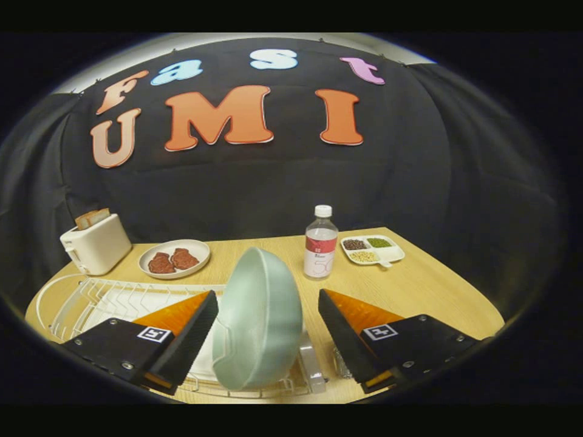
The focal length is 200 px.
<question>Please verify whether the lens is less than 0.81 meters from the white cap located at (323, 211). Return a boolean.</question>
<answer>true</answer>
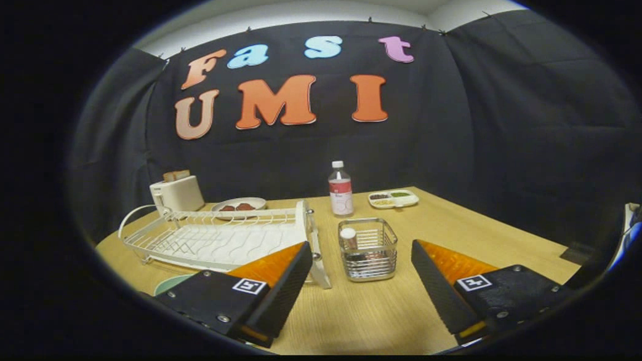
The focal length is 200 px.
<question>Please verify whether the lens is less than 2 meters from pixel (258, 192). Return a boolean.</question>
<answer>true</answer>
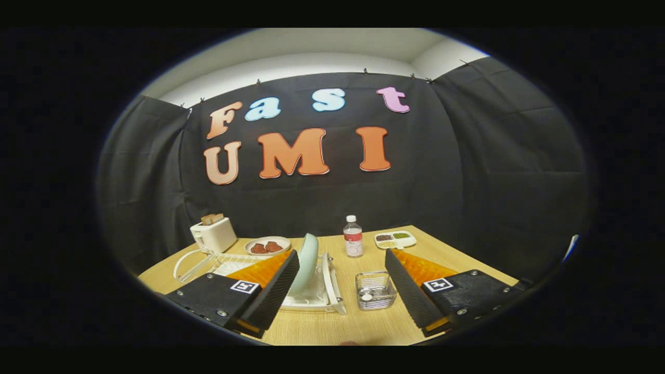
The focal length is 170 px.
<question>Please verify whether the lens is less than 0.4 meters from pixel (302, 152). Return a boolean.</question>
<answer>false</answer>
